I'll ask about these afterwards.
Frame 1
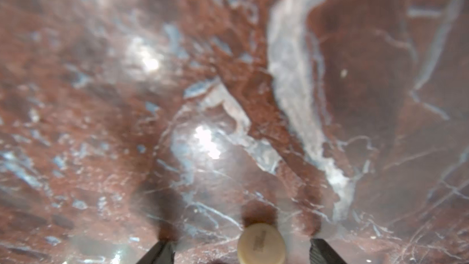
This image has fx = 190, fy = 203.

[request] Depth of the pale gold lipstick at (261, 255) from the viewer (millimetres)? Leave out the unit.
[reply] 72
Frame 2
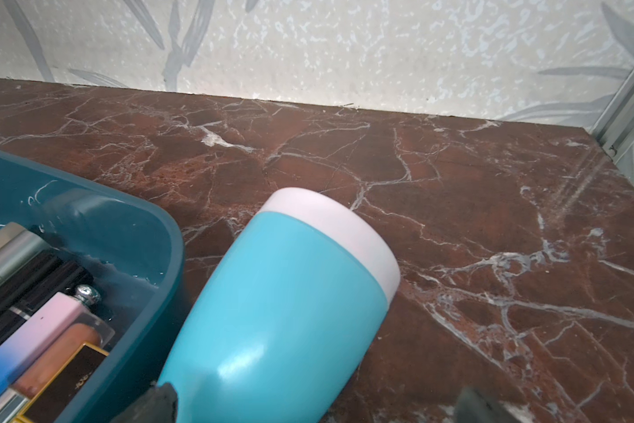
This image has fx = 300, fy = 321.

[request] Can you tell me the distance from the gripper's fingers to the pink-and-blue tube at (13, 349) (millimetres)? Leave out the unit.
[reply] 173
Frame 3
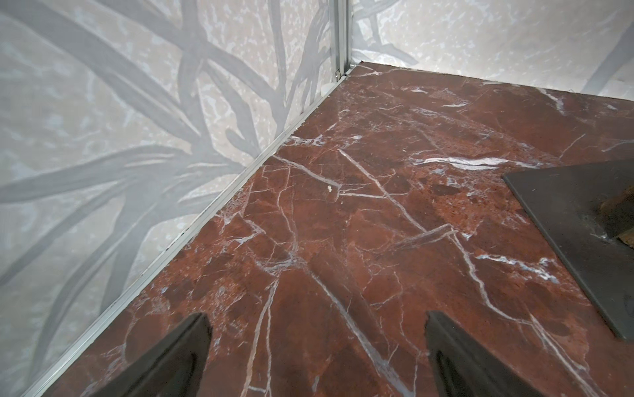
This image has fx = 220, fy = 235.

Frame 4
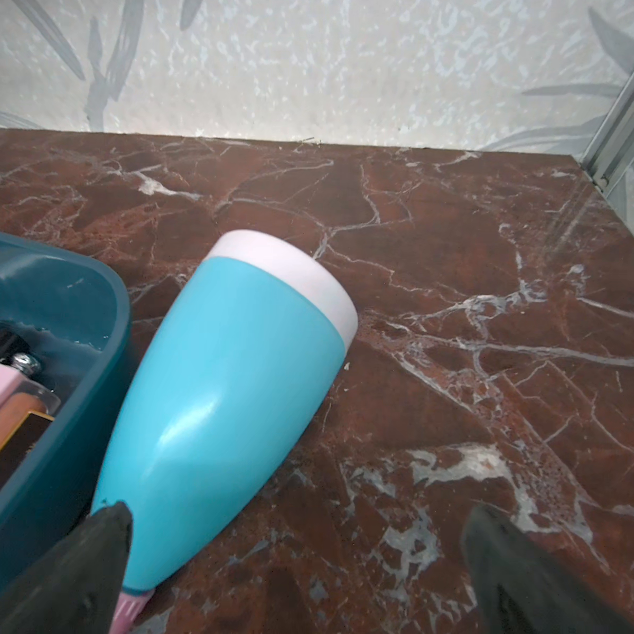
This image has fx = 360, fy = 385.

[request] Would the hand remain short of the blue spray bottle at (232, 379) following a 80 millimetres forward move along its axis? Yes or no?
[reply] No.
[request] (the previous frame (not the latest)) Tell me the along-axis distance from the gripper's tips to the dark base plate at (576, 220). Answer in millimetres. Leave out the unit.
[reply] 103
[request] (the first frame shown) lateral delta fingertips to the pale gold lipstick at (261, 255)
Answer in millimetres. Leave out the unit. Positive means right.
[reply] 8
